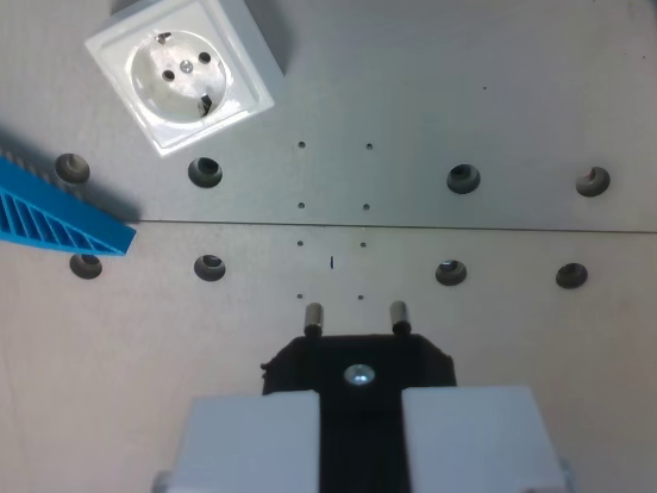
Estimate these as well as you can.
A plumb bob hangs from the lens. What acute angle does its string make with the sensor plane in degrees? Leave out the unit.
59
